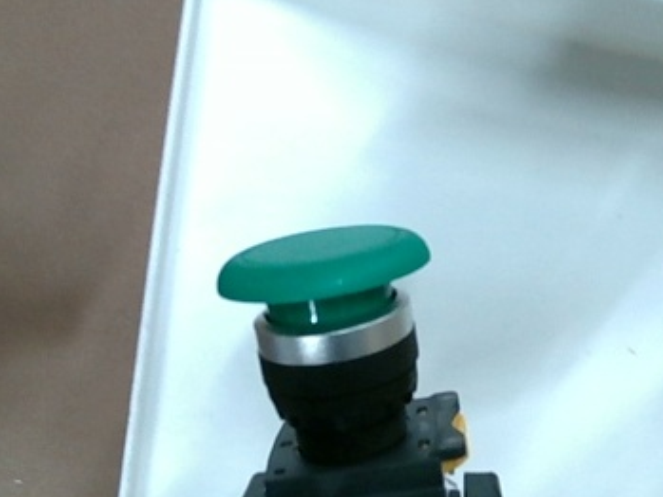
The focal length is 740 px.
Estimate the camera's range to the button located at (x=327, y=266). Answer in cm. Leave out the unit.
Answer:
13
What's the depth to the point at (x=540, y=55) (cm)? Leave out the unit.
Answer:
20
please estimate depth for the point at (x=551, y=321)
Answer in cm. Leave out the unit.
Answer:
21
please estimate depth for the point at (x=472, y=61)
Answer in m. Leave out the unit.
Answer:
0.20
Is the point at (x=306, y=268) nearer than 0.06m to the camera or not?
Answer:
no
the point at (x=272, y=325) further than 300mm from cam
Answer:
no
